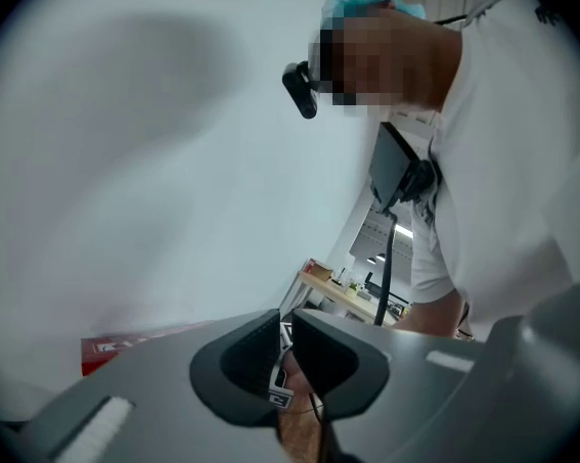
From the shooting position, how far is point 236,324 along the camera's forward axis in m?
0.08

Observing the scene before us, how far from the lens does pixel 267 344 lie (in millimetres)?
85

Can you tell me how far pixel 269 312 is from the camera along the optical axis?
0.10 meters

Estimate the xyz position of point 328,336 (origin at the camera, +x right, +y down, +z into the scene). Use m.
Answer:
(0.019, 0.053, 0.066)

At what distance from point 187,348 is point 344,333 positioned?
7.5cm

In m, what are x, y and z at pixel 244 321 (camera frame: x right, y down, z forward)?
(-0.028, 0.056, 0.085)

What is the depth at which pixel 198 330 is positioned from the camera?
0.07m

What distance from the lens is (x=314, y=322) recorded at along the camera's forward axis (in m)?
0.08

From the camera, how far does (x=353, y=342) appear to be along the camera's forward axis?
0.189 feet

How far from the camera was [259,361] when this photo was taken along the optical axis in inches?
2.99

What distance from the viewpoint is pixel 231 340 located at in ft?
0.20

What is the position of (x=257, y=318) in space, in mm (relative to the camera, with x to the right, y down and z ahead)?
(-21, 56, 90)

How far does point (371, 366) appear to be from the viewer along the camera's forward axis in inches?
1.60
